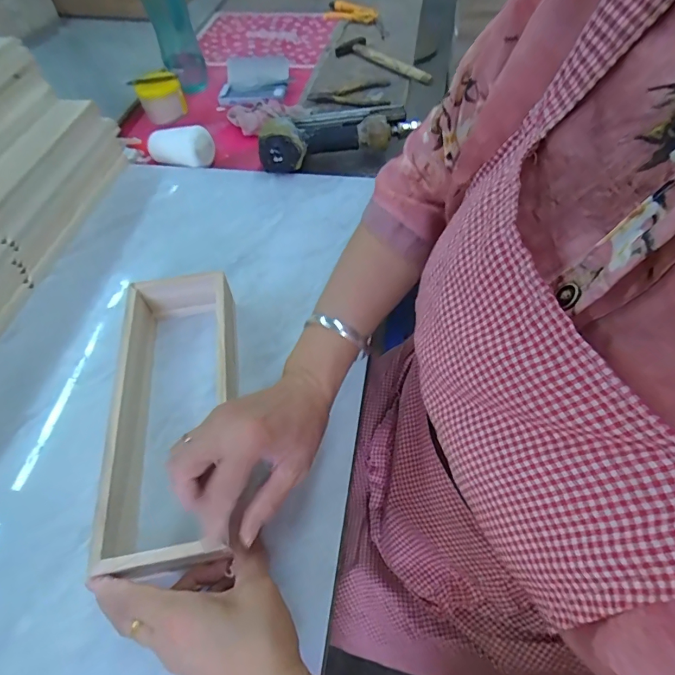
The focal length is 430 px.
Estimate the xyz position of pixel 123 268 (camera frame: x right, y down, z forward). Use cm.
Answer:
(-27.2, -8.7, 55.0)

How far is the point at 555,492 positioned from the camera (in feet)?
0.590

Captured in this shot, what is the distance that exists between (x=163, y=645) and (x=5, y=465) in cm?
26.1

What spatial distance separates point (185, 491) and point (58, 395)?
0.835 feet

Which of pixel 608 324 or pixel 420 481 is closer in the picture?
pixel 608 324

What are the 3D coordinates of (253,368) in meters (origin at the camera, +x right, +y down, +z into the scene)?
(-0.090, 0.033, 0.462)

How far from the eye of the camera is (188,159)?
68.7 centimetres

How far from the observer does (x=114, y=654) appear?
1.052 feet

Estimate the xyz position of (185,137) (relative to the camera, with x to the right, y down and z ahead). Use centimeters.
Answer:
(-23.5, -31.0, 67.1)

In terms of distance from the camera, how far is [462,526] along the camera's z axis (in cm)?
36.1

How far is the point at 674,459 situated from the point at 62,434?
48.3 centimetres

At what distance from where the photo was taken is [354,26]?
0.995 meters

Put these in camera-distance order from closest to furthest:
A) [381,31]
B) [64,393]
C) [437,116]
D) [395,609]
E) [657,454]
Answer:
[657,454] < [437,116] < [395,609] < [64,393] < [381,31]

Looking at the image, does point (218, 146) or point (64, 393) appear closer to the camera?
point (64, 393)

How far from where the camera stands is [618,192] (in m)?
0.180

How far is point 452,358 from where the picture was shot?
0.257 meters

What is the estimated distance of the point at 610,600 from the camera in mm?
159

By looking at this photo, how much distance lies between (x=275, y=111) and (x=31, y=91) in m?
0.354

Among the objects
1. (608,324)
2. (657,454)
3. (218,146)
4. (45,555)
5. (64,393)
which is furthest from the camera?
(218,146)

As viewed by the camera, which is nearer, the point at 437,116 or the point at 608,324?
the point at 608,324

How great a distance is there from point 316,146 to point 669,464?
62.5 cm

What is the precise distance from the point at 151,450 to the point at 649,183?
42.2 cm

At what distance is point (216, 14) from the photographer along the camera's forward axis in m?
1.116
